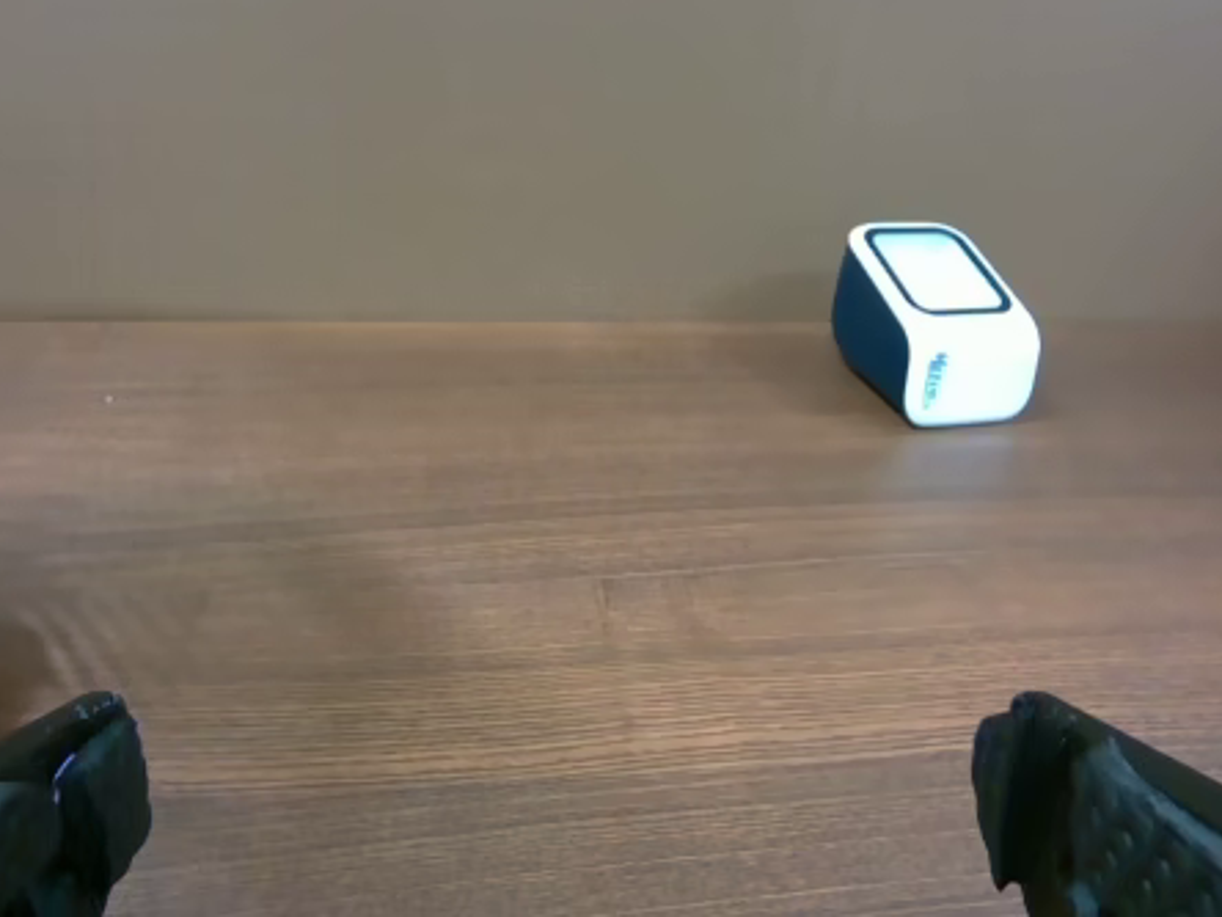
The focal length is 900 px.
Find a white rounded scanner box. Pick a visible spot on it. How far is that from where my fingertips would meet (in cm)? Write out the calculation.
Where the fingertips would meet: pixel (565, 741), depth ≈ 9.5 cm
White rounded scanner box: pixel (937, 329), depth ≈ 50.6 cm
Ahead = object depth − fingertip depth = 50.6 − 9.5 = 41.1 cm
Right of the fingertips ≈ 20.7 cm
Down from the fingertips ≈ -8.8 cm
Total distance = √(ahead² + right² + down²) = √(41.1² + 20.7² + (-8.8)²) = 46.9 cm
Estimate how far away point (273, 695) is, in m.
0.323
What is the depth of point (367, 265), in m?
0.602
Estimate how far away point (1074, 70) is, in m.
0.592
